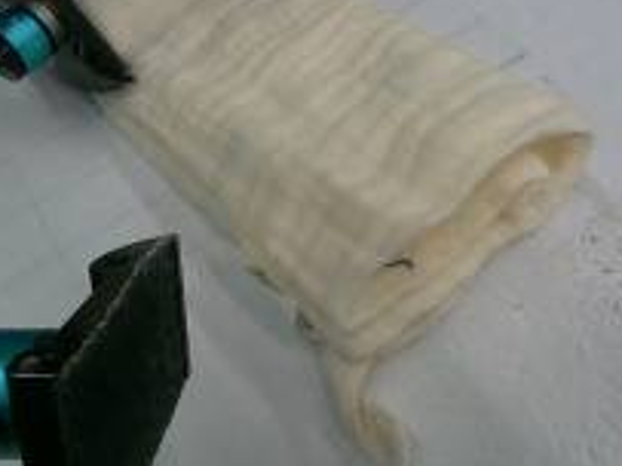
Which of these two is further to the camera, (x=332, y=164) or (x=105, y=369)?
(x=332, y=164)

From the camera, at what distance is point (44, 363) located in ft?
0.223

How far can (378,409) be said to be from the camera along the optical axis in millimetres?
143

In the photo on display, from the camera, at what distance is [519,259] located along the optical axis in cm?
16.0

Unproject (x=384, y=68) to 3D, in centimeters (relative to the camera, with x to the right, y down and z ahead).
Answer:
(1.9, -4.1, 16.8)

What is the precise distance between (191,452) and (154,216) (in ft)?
0.212

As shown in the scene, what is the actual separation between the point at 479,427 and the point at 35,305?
0.361ft

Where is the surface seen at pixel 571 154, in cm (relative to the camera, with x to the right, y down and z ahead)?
(6.3, -1.9, 15.8)

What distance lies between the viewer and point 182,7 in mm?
201

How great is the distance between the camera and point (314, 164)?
0.150 metres

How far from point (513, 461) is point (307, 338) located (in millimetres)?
51

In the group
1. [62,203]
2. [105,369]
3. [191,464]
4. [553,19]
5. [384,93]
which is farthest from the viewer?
[553,19]

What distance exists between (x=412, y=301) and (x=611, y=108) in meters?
0.088

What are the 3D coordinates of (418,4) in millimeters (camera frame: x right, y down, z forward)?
(35, -73, 215)

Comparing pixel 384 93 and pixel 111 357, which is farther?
pixel 384 93

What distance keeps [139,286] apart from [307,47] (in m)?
0.111

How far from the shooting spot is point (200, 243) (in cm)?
17.2

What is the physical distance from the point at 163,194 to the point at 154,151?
0.013 m

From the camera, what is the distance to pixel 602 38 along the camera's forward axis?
0.653 ft

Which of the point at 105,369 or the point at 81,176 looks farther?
the point at 81,176

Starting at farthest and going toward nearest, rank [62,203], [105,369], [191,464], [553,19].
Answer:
[553,19]
[62,203]
[191,464]
[105,369]

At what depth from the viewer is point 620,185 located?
6.65 inches

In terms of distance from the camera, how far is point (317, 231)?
0.475 feet
